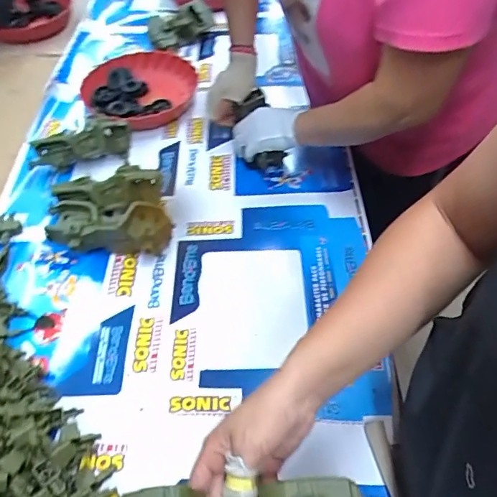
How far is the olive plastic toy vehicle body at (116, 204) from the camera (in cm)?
71.6
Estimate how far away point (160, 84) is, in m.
0.92
